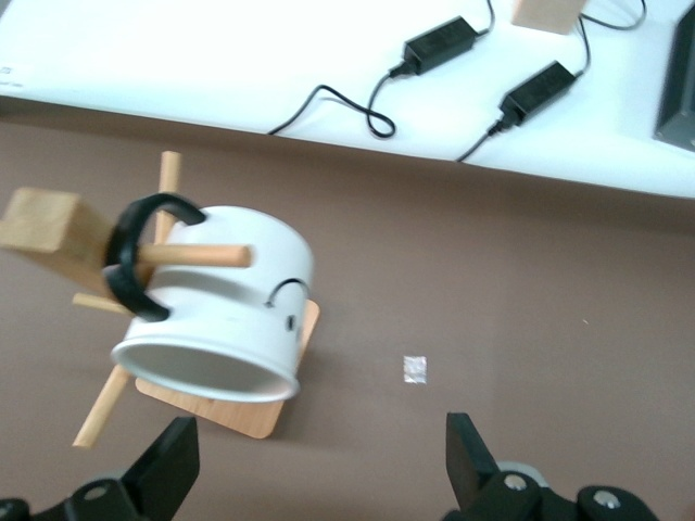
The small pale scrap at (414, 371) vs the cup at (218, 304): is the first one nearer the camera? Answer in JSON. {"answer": false}
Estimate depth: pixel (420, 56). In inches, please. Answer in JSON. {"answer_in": 24.0}
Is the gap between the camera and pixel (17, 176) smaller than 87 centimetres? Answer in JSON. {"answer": true}
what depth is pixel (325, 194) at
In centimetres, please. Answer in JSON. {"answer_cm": 55.3}
